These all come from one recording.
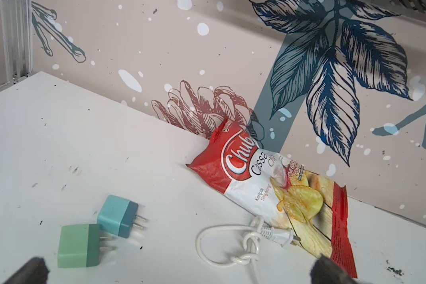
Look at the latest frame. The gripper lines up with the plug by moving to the left.
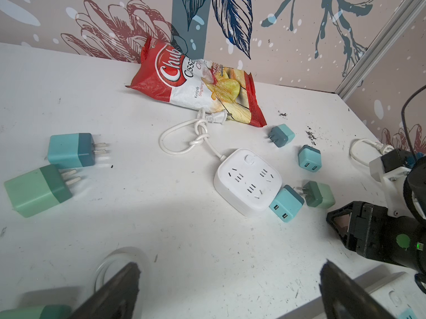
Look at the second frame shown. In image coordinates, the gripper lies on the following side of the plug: right.
